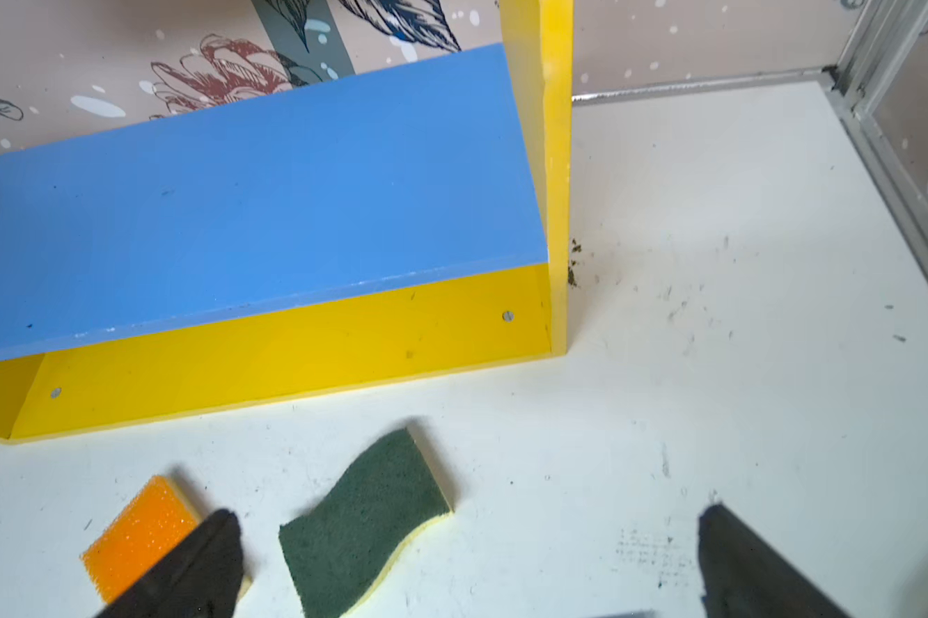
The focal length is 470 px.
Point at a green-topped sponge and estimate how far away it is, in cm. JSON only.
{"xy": [343, 542], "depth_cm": 31.9}
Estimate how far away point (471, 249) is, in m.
0.28
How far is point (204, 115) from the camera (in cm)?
40.1
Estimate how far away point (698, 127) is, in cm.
49.3
